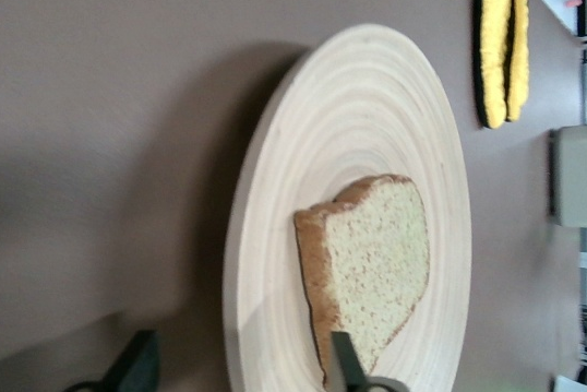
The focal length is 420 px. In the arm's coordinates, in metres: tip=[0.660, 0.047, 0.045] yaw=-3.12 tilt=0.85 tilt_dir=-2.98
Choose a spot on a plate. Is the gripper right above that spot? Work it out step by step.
Plate: at (359, 109)
Where the gripper would land: (228, 362)
Offset right in the picture ≈ 0.128 m
Offset up in the picture ≈ 0.126 m
Picture right, in the arm's axes = (cos(yaw), sin(yaw)) = (cos(-3.12), sin(-3.12)) = (-1.000, -0.022)
Picture up, in the arm's axes = (-sin(yaw), cos(yaw)) = (0.022, -1.000)
Move = offset right × picture right + offset up × picture up = 0.128 × (-1.000, -0.022) + 0.126 × (0.022, -1.000) = (-0.125, -0.129) m
Goal = tip + move = (0.660, 0.047) + (-0.125, -0.129) = (0.535, -0.082) m
Distance to move = √((-0.125)² + (-0.129)²) = 0.180 m
Lined up (within 0.02 m)? 0.180 ≥ 0.02, so no
